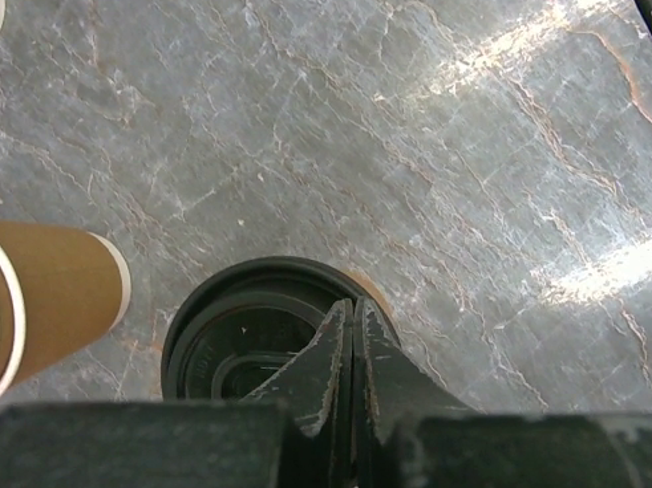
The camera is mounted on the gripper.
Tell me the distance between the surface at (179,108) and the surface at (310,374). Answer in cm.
22.7
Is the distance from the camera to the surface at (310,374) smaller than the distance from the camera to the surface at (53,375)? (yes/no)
yes
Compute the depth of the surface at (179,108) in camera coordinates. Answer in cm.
28.6
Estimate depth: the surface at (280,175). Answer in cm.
27.4
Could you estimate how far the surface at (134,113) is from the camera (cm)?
29.2
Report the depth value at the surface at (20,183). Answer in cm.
31.2
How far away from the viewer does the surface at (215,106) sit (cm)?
28.1
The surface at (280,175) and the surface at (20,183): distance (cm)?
15.8
